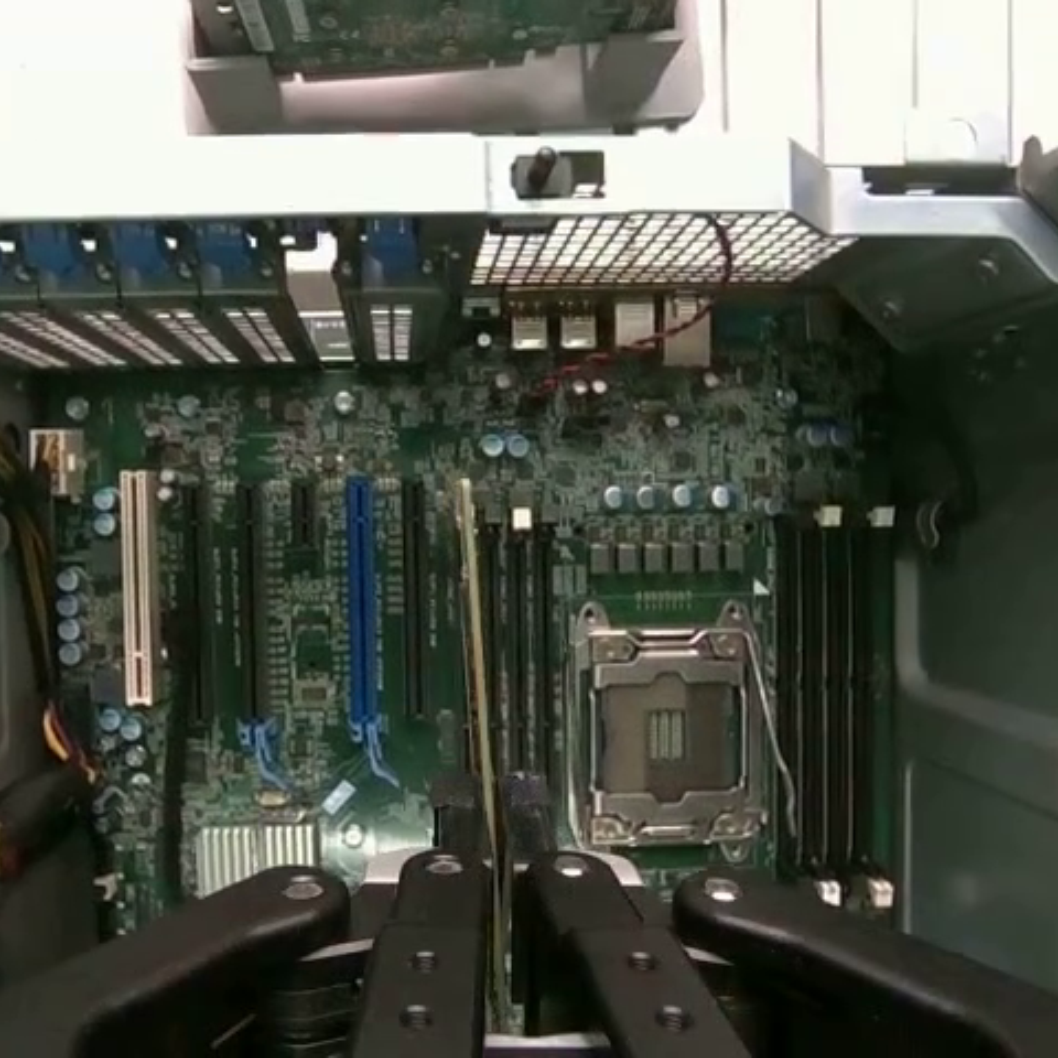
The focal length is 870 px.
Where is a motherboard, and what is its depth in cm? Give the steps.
Location: (274, 583)
Edge pixels: (55, 643), (867, 587)
Size in the image = √((867 - 55)² + (643 - 587)²) = 814 px
True size ≈ 31.2 cm
Distance = focal length · true size / size in the image = 870 · 31.2 / 814 = 33.3 cm
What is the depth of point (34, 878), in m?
0.261
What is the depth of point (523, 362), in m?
0.331
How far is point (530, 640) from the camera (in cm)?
33.2
